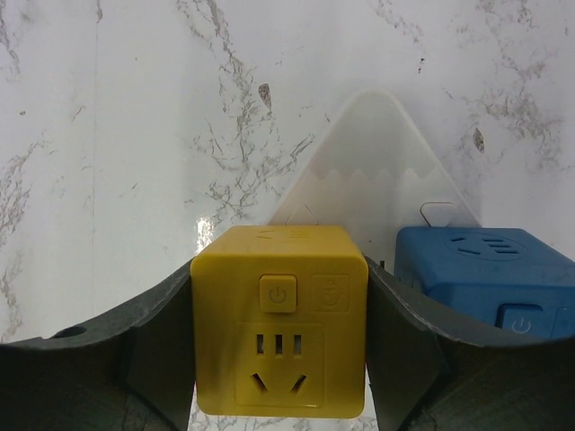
[request] Camera-to-spot at pixel x=97, y=49 range, in centimetres? No need to be exact. Answer in JSON.
[reply] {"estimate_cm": 23}
[request] What's the depth of the spot at pixel x=44, y=272 in this frame, in centimetres? No need to be exact. Answer in JSON.
[reply] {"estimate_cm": 23}
[request] Judge whether the spot at pixel x=234, y=278 lies more than 30 cm away from the camera. Answer in JSON.
[reply] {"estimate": false}
[request] Let me know the depth of the spot at pixel x=73, y=272. Answer in centimetres. No need to be exact. Answer in JSON.
[reply] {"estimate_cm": 23}
[request] At what distance from the camera does the spot at pixel x=449, y=411 appear, in centimetres? No need to be exact. Answer in JSON.
[reply] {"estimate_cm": 7}
[request] At what distance from the camera does the spot at pixel x=269, y=272 appear, in centimetres? No need to be exact. Answer in JSON.
[reply] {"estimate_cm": 12}
[request] How far into the scene is the spot at pixel x=454, y=287, counting from the camera, in centimetres? No need to be exact. Answer in JSON.
[reply] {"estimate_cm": 13}
